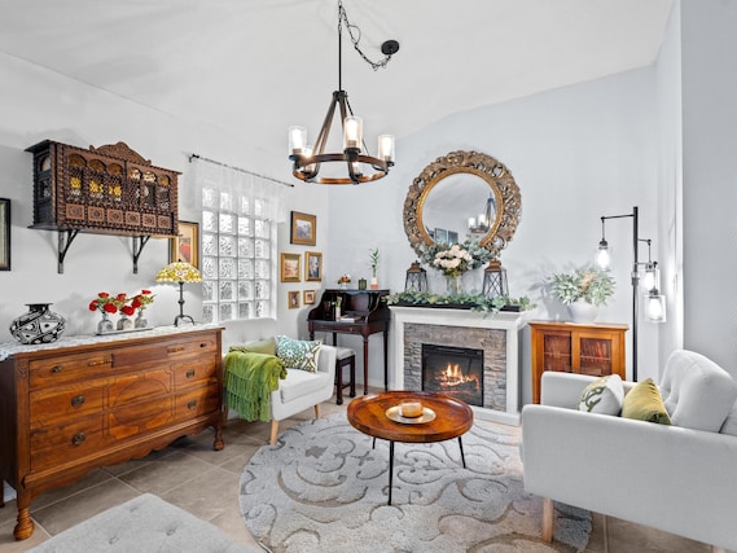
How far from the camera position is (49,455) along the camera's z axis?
86.5 inches

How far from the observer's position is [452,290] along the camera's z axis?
4.26m

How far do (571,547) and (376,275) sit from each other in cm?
326

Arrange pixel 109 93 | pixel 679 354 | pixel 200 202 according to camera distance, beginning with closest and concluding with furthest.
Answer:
pixel 679 354
pixel 109 93
pixel 200 202

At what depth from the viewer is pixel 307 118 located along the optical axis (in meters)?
3.84

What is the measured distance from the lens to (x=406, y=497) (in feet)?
7.98

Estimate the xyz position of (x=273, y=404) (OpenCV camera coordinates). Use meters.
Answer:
(-0.75, 1.02, 3.16)

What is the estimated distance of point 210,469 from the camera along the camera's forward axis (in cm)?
280

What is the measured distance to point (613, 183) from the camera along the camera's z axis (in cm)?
371

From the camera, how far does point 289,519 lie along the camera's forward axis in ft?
7.26

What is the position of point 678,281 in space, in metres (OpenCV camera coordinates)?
(2.00, 0.03, 2.65)

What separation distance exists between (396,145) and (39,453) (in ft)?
13.7

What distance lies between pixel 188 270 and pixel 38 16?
175cm

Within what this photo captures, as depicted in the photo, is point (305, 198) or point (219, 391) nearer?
point (219, 391)

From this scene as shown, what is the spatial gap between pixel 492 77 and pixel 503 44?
0.48 metres

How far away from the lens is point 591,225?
3.79 m

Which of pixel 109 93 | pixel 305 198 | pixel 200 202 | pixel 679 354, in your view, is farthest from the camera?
pixel 305 198

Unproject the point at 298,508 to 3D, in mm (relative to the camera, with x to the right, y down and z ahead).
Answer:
(-410, 1354, 2323)

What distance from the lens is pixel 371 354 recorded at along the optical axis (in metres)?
4.91

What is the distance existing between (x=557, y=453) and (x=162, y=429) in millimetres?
2502

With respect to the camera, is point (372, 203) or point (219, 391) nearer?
point (219, 391)

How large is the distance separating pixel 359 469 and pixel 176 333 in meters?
1.62
